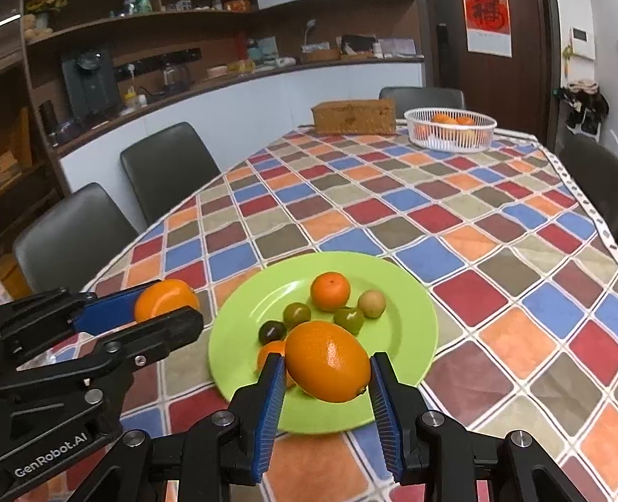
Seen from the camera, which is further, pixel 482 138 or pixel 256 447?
pixel 482 138

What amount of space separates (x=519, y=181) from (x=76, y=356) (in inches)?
32.98

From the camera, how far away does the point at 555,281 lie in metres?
0.28

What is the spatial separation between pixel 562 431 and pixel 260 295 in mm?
332

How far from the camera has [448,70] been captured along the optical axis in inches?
69.64

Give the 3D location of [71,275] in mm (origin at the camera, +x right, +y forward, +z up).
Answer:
(-682, 678, -50)

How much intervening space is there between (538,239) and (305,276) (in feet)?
1.12

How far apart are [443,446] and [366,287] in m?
0.27

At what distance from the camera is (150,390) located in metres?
0.26

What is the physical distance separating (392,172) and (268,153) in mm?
404

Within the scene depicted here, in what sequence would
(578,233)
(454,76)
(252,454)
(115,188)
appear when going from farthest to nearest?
(454,76) → (115,188) → (578,233) → (252,454)

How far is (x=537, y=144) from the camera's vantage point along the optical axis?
2.385 feet

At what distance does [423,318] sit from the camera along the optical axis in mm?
262

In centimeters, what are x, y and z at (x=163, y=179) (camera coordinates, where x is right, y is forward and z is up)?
(-54.3, 102.7, 27.6)

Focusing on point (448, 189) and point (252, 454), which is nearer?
point (252, 454)

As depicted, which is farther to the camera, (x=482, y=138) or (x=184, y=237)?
(x=482, y=138)

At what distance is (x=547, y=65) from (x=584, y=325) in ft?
7.39

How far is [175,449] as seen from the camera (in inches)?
2.55

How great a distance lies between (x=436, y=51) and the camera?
5.550 ft

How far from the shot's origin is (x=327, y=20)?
1713mm

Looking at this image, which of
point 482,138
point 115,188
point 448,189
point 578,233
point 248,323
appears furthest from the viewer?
point 115,188

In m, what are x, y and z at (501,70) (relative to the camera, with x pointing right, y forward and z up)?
(1.331, 1.581, 1.344)

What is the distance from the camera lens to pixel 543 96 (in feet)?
4.96
